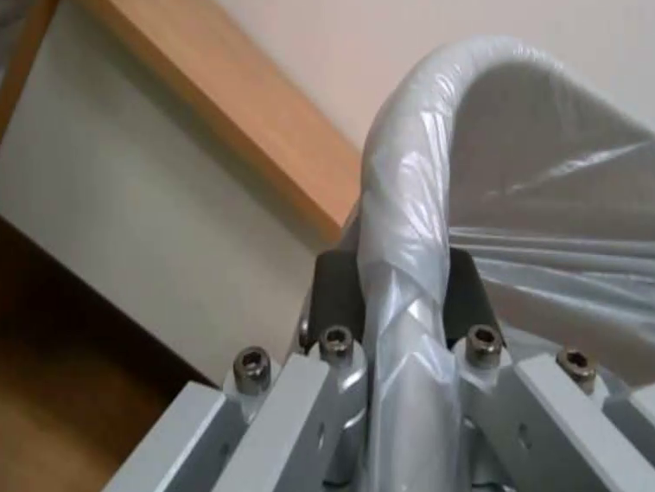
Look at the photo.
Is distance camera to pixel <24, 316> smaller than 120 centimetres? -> Yep
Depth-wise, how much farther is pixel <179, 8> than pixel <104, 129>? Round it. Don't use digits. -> Ten centimetres
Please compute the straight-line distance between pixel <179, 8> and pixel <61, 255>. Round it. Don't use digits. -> Twenty centimetres
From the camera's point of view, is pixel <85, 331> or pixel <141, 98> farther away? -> Pixel <85, 331>
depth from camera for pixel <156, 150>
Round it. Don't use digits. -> Thirty-two centimetres
